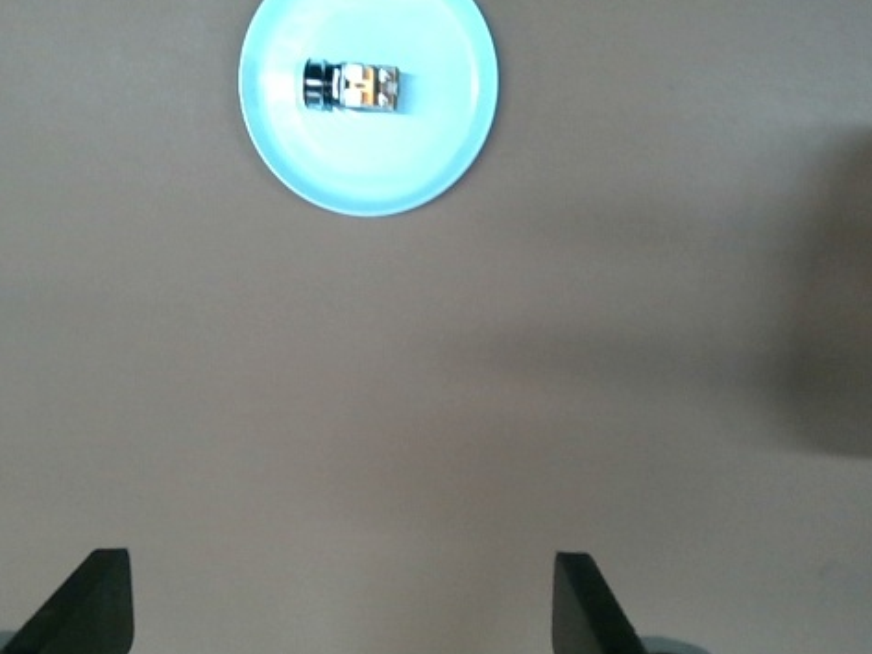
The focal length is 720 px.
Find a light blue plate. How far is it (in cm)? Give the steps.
Pixel: (379, 6)
Edges: (239, 80), (497, 80)
Span in the image = 497 − 239 = 258 px
Physical span ≈ 18.6 cm
Distance from the camera = focal length × physical span ÷ span in the image = 720 × 18.6 ÷ 258 = 51.9 cm
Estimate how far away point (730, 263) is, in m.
0.544
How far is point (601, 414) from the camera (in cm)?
57.9
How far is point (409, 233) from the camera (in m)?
0.553
